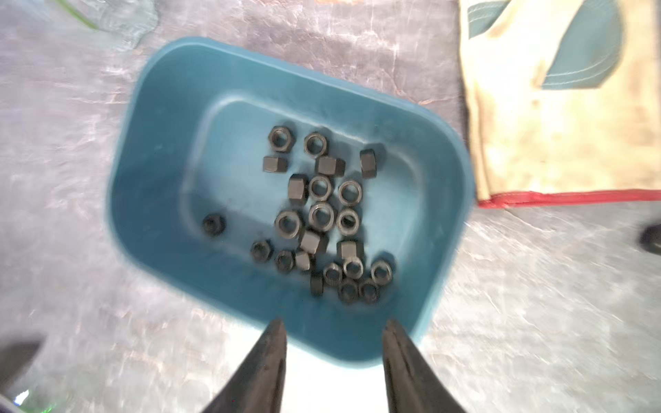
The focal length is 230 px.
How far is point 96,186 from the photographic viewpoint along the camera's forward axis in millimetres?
247

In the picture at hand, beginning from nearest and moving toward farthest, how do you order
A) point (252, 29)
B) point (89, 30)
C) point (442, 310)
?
point (442, 310), point (252, 29), point (89, 30)

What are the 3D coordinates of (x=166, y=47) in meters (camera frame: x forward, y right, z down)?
(0.161, -0.115, -0.101)

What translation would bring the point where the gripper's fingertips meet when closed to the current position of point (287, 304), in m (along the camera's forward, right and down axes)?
(0.101, -0.037, 0.030)

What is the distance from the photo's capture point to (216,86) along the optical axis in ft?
0.679

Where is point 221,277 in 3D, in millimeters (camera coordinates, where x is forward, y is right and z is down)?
(196, -93, 60)

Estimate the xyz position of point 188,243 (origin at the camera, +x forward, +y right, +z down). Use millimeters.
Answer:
(215, -132, 35)

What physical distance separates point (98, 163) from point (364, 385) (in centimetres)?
34.1

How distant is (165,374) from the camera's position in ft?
0.789

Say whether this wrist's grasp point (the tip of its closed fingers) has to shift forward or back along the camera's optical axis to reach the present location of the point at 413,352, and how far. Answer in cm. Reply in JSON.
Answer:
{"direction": "back", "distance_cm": 2.3}

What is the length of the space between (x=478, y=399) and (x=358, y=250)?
0.508 feet

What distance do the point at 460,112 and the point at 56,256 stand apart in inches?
17.25

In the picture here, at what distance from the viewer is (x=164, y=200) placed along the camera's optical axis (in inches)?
8.11

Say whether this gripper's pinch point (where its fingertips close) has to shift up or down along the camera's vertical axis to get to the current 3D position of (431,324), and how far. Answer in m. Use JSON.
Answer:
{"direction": "down", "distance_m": 0.048}

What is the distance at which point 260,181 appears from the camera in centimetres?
21.7

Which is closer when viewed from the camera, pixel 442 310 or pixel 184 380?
pixel 442 310

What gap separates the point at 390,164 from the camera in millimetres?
201

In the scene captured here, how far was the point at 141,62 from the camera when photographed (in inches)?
9.33

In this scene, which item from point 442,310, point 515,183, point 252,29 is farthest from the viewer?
point 252,29

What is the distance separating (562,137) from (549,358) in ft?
0.537

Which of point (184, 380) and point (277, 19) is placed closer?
point (277, 19)

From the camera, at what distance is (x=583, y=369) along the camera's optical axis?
18.4 cm

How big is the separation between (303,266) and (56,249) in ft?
0.945

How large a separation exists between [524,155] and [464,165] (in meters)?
0.080

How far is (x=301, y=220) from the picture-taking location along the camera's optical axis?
207 mm

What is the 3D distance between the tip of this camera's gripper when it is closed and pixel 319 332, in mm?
96

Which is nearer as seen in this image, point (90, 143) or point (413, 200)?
point (413, 200)
